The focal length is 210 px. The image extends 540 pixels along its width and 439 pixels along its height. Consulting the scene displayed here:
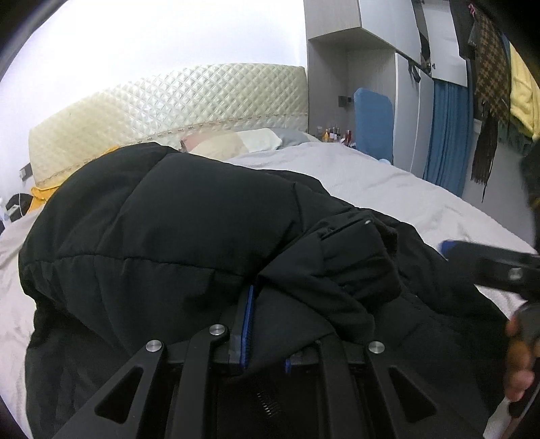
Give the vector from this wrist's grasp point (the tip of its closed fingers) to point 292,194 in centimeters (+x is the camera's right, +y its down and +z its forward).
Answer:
(1.7, -6.2, 0.6)

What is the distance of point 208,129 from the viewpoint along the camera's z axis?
0.948 metres

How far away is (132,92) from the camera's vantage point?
68.1 cm

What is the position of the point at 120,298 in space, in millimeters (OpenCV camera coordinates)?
(-87, 38, 97)

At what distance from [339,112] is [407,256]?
1.397 metres

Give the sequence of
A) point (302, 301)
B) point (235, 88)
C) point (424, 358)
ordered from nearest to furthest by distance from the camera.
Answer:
point (302, 301), point (424, 358), point (235, 88)

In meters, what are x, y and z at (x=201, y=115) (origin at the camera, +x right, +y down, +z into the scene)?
(-0.336, -0.606, 0.895)

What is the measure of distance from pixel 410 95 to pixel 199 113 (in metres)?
1.321

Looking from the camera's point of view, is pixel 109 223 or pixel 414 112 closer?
pixel 109 223

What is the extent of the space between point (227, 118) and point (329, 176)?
2.315 feet

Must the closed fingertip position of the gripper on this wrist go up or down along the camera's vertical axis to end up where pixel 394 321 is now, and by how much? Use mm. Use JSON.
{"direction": "down", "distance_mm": 43}

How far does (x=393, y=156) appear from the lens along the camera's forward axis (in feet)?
3.379

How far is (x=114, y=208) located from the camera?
117 mm

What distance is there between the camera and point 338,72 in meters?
1.063

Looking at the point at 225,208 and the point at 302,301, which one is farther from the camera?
the point at 225,208

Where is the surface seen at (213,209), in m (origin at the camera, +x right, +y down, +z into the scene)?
(-0.031, -0.014, 0.116)

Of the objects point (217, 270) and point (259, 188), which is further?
point (259, 188)

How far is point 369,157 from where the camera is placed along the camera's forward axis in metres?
0.793

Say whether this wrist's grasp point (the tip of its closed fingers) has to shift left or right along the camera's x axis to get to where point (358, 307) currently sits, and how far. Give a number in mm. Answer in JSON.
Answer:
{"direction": "right", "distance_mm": 43}

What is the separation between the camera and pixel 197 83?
80.7cm

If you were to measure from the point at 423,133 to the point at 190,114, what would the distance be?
1.647m

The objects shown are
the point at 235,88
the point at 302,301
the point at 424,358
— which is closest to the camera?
the point at 302,301

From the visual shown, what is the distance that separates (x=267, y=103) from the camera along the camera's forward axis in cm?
99.4

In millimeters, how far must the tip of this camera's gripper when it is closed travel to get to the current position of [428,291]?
193

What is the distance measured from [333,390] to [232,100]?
116.4 centimetres

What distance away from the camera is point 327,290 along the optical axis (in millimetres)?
88

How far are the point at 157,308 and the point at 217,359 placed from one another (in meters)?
0.055
